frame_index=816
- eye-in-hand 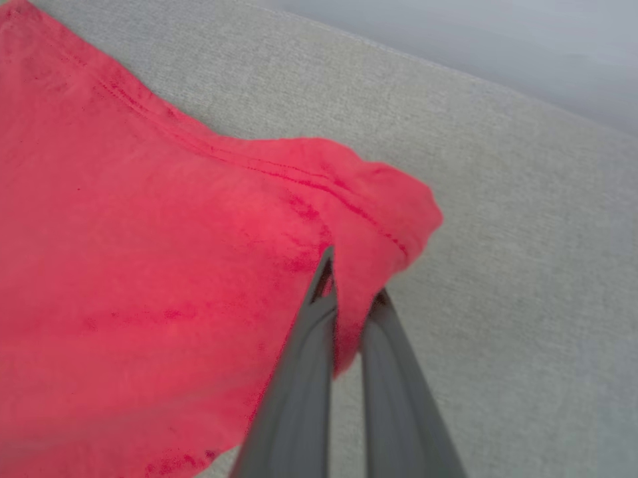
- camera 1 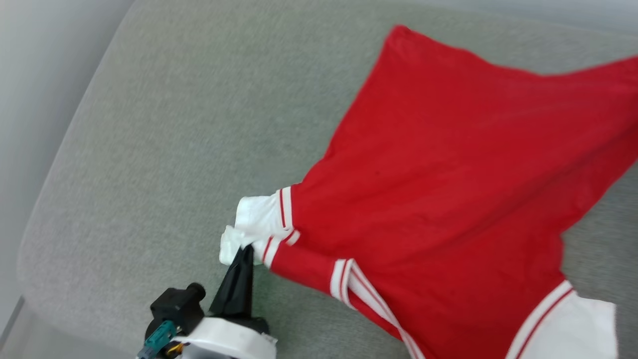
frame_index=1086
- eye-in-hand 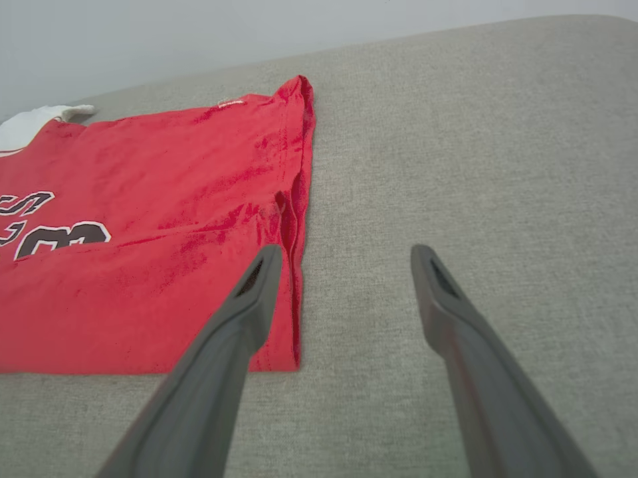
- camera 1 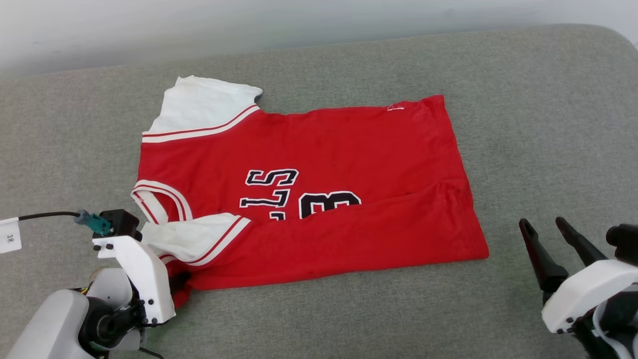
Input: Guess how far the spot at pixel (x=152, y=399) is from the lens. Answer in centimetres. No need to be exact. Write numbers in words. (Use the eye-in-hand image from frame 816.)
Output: eighteen centimetres
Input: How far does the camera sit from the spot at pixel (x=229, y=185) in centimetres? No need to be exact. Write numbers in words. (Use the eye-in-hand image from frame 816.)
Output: twenty centimetres
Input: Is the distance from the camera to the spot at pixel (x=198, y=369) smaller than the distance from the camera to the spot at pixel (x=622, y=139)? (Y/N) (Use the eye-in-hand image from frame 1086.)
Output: Y
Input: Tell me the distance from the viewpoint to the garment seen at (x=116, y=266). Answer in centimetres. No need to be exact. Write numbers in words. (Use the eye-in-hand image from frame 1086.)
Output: twenty-two centimetres
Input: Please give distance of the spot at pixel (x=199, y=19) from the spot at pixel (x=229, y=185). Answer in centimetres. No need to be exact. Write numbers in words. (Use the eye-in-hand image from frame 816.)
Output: fourteen centimetres
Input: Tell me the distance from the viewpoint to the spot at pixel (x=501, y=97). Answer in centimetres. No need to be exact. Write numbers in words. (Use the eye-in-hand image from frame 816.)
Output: twenty-two centimetres
